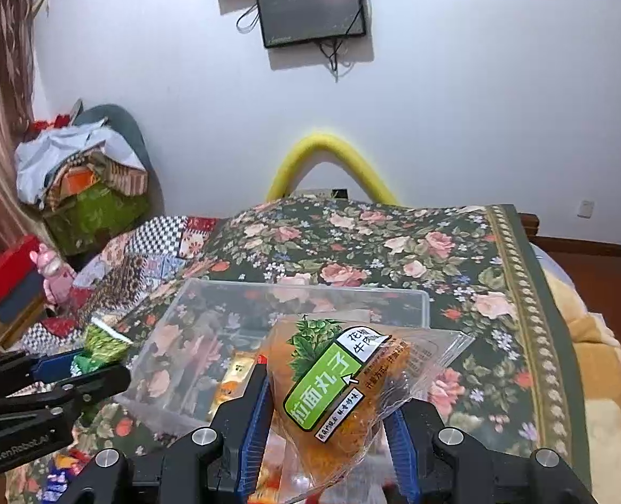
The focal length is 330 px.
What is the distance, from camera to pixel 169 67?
1259 millimetres

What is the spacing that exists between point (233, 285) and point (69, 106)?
198.2 centimetres

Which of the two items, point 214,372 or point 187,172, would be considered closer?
point 214,372

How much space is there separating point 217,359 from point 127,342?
0.179 metres

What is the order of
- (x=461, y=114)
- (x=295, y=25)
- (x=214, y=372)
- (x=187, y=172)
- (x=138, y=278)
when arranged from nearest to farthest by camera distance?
(x=214, y=372)
(x=138, y=278)
(x=295, y=25)
(x=461, y=114)
(x=187, y=172)

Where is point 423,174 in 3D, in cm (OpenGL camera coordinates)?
(47.4, 33.9, -132.6)

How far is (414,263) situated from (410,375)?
40.5 centimetres

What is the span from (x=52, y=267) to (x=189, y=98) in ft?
3.099

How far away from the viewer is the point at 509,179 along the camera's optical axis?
1.230 metres

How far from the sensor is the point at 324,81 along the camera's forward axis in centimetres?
120.1

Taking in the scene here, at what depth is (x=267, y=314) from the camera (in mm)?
352

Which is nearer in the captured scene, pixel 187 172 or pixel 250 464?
pixel 250 464

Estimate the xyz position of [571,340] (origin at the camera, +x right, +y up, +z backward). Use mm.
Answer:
(279, -84, -263)

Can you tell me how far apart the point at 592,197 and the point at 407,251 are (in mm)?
1367

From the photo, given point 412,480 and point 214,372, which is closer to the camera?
point 412,480

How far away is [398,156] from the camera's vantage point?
4.300 feet

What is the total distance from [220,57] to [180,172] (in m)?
0.619

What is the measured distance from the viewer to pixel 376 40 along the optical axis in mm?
1059

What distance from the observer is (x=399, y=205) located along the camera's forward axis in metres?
1.427

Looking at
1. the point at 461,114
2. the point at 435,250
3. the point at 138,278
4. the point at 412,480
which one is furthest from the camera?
the point at 461,114

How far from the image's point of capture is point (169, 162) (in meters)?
1.538

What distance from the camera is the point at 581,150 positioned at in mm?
1036

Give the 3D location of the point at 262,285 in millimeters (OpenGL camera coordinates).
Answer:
(-46, -32, -320)
